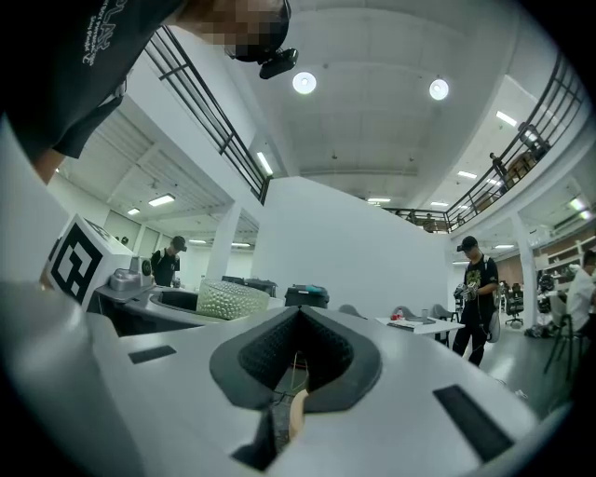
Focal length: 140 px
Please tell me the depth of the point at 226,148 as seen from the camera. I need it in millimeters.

Roughly 2152 millimeters.

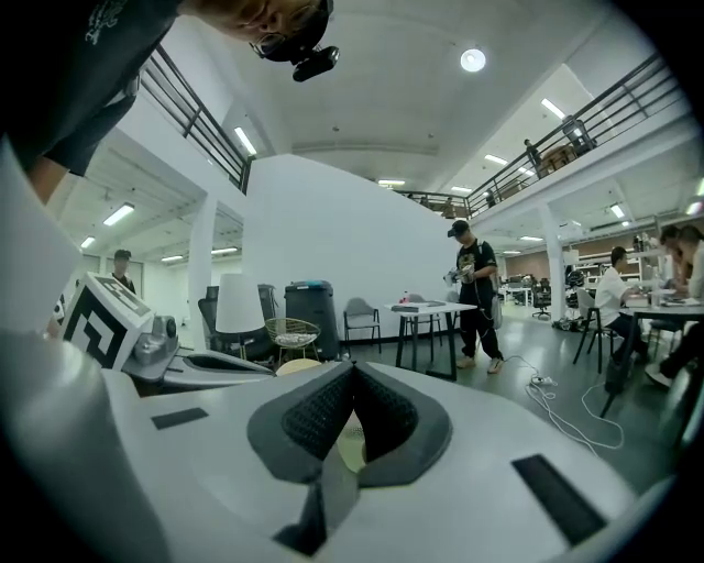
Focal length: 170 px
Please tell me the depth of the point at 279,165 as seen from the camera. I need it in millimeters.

Roughly 2553 millimeters.

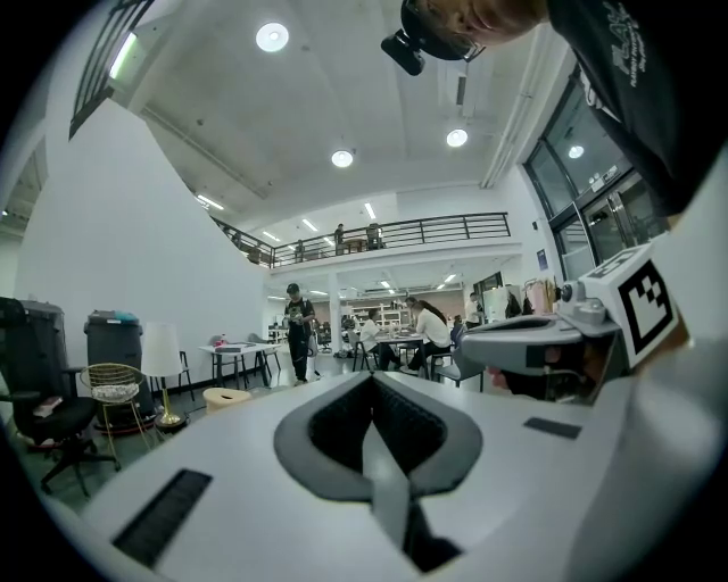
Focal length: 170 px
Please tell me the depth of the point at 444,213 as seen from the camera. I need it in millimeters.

Roughly 4545 millimeters.

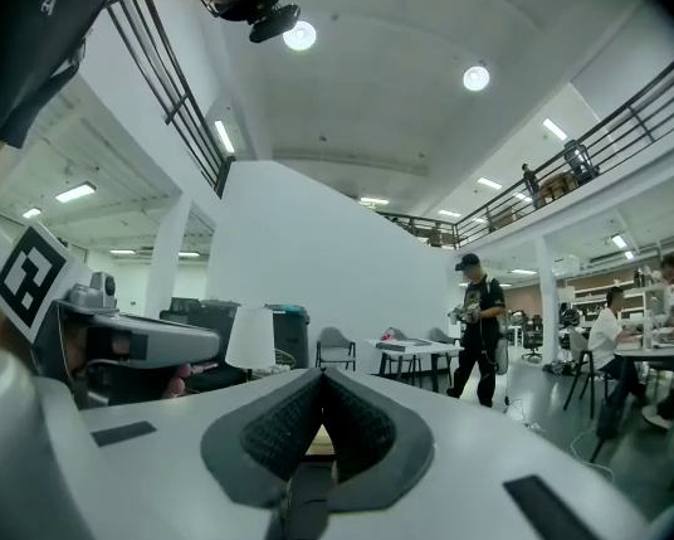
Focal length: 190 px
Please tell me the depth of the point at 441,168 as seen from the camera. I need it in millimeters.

Roughly 5141 millimeters.

